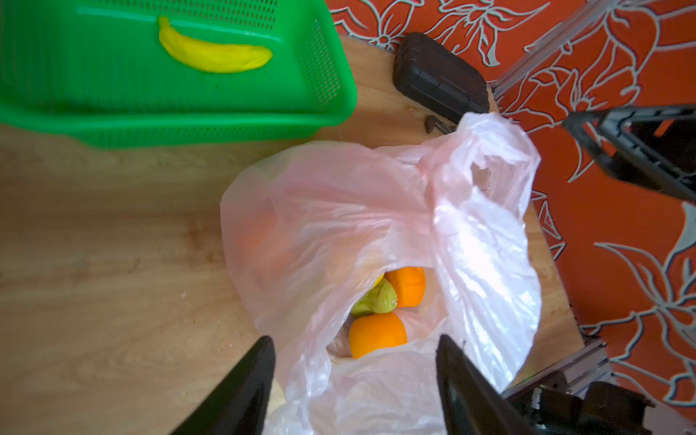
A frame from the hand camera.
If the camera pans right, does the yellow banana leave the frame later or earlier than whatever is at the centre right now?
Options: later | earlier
earlier

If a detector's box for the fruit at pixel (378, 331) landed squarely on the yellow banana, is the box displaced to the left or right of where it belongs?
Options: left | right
left

